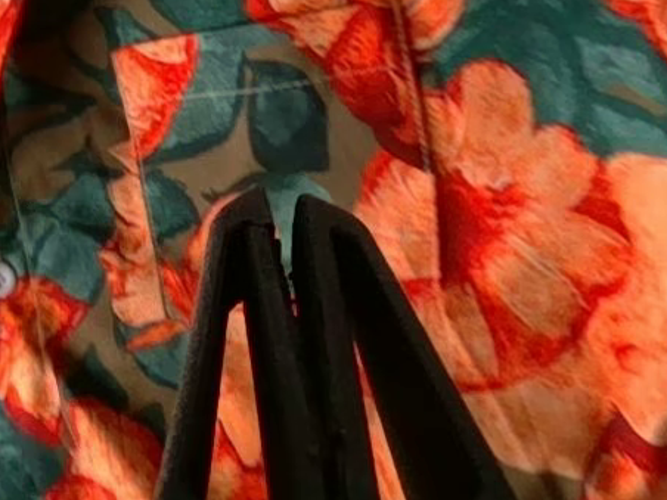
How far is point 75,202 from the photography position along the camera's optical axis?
1.048 ft

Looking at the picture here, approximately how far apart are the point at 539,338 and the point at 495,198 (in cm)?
4.6

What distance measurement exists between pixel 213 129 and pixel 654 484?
0.174 m

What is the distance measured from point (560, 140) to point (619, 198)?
2.3 cm

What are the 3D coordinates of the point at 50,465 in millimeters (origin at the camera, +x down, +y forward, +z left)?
(79, 337, 103)

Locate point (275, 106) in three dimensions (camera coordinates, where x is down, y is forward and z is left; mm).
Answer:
(-43, 292, 19)

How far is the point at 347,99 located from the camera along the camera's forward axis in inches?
11.42

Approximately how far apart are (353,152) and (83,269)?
0.337 ft

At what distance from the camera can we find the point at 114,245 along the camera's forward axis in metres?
0.322

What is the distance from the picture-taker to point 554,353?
30.3cm

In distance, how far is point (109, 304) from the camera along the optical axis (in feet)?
1.063

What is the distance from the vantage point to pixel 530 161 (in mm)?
289

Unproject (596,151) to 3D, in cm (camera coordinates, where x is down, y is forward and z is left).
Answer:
(-2.8, 28.2, -7.3)

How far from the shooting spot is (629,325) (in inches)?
11.57

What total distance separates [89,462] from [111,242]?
8.0cm

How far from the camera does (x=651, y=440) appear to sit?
300 millimetres

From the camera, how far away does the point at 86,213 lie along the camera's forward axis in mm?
320

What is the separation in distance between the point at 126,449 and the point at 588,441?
0.495ft
